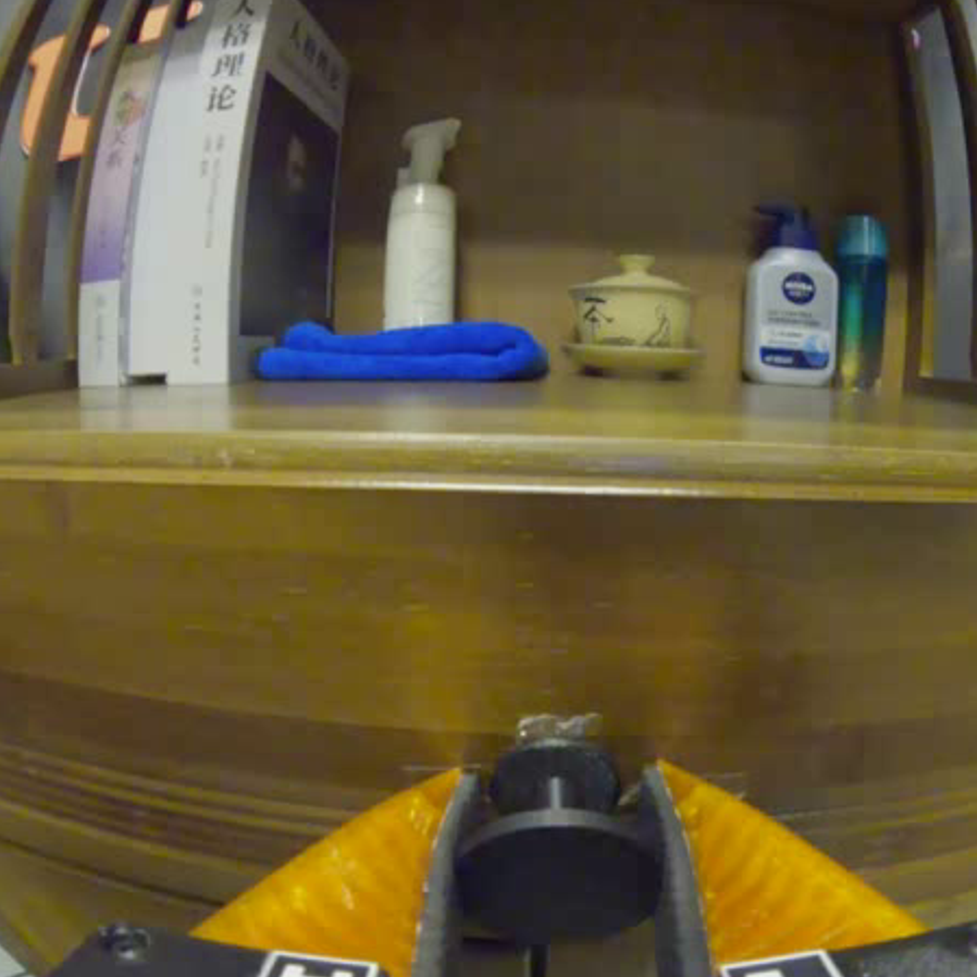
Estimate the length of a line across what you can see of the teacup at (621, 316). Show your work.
Actual span: about 8.5 cm
Edge pixels: (574, 314), (689, 319)
Apparent span = sqrt((689 - 574)^2 + (319 - 314)^2) = 115 px
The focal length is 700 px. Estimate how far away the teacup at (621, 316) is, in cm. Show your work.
Distance from the camera = focal length * actual span / apparent span = 700 * 8.5 / 115 = 51.7 cm
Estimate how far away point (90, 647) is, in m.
0.14
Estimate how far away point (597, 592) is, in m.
0.14
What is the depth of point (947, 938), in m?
0.06
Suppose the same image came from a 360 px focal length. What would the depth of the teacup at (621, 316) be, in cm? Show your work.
Distance from the camera = focal length * actual span / apparent span = 360 * 8.5 / 115 = 26.6 cm
